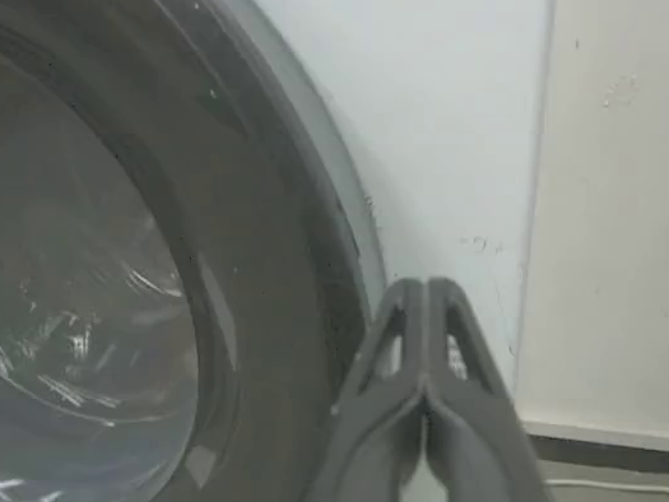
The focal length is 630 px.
As the crow flies, the surface at 54,246 to the surface at 394,259 is 216 millimetres.
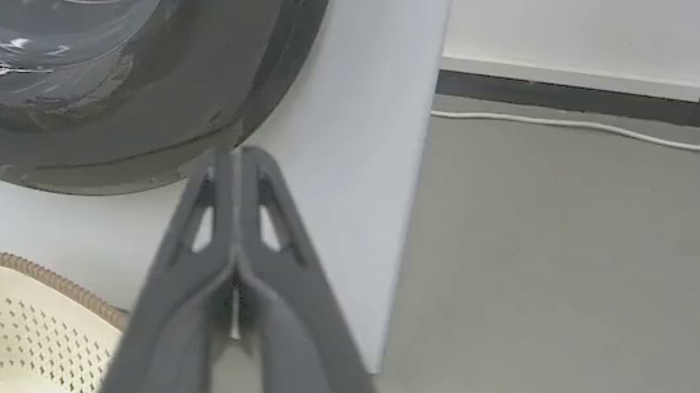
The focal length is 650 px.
As the crow flies, the surface at 627,30 to the surface at 668,293 is 371 millimetres.
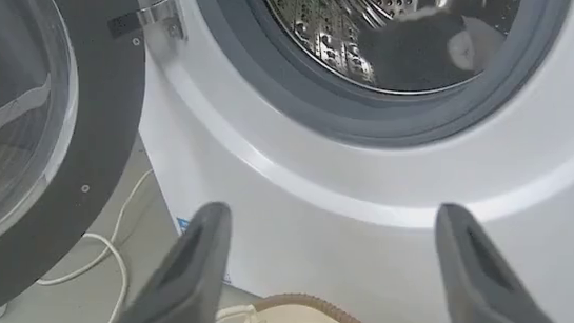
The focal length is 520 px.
As the crow flies, the surface at 142,216 to the surface at 422,75 is 675 millimetres.
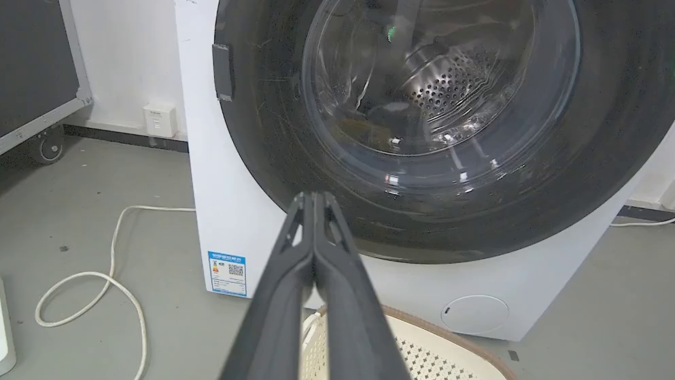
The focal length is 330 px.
As the crow flies, the surface at 143,98 to the surface at 51,9 is 329 millimetres.
